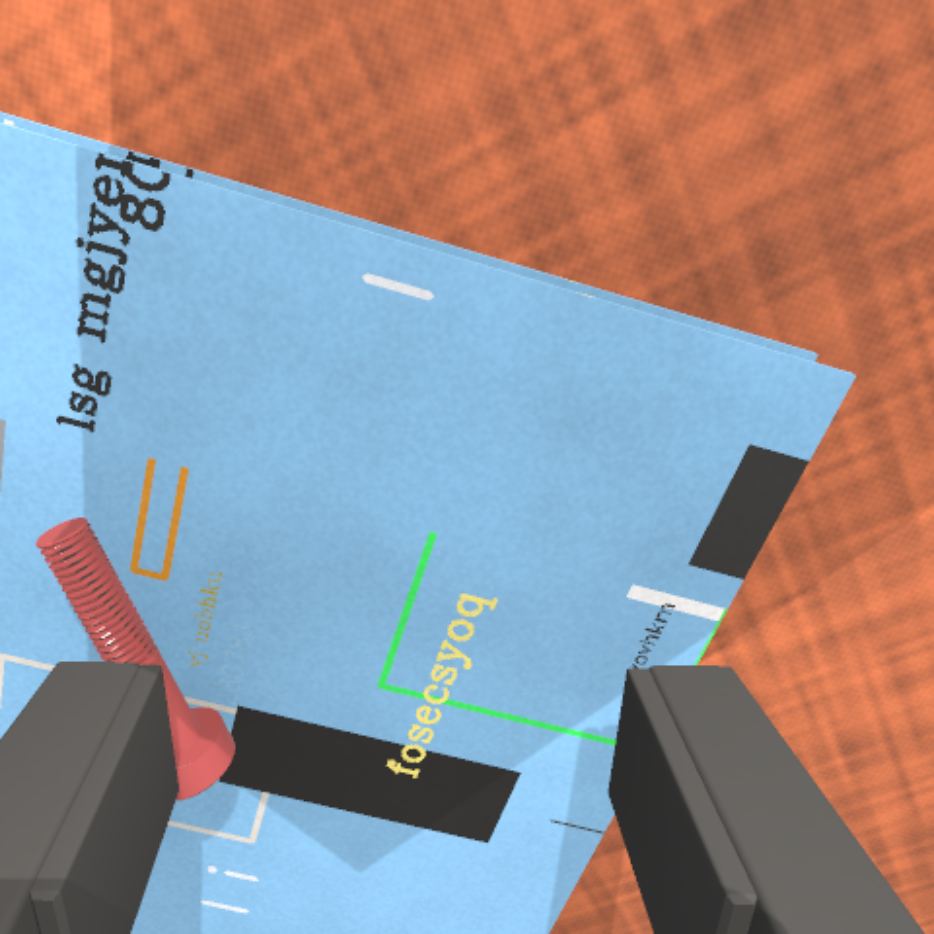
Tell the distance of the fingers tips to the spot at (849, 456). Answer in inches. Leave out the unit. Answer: 2.5
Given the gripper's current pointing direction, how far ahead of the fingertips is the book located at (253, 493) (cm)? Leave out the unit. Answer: 1.1
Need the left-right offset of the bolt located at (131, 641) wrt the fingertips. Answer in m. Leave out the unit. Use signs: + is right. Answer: -0.030
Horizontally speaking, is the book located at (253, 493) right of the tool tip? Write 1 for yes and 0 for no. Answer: 0
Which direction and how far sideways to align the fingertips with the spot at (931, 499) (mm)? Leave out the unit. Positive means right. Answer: 67
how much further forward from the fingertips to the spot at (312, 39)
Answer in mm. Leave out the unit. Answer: 20
